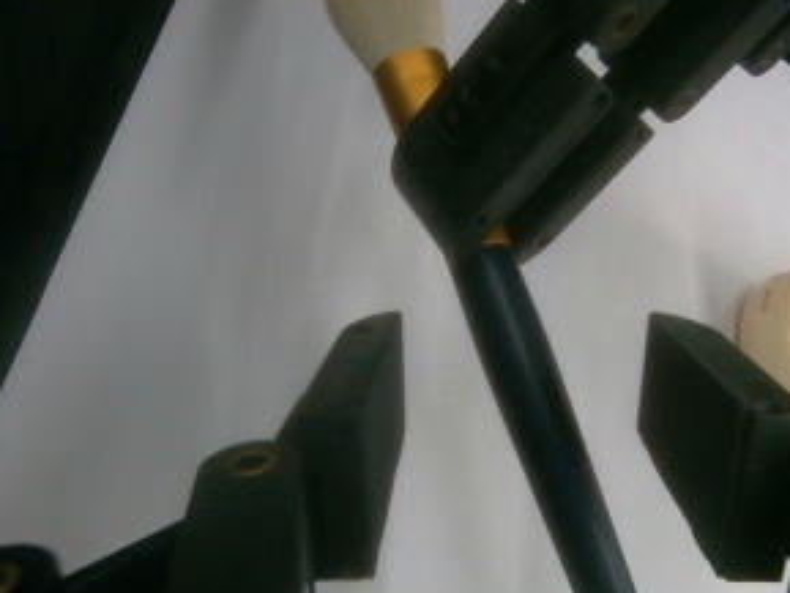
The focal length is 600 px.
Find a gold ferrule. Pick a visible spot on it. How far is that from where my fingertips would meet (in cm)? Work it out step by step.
Where the fingertips would meet: at (516, 354), depth ≈ 11.2 cm
Gold ferrule: at (411, 72), depth ≈ 11.8 cm
Ahead = object depth - fingertip depth = 11.8 - 11.2 = 0.6 cm
Right of the fingertips ≈ -2.0 cm
Down from the fingertips ≈ -5.6 cm
Total distance = sqrt(ahead^2 + right^2 + down^2) = sqrt(0.6^2 + (-2.0)^2 + (-5.6)^2) = 6.0 cm
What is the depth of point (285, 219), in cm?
16.6
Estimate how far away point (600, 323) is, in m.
0.237
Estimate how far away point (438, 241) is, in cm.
10.4
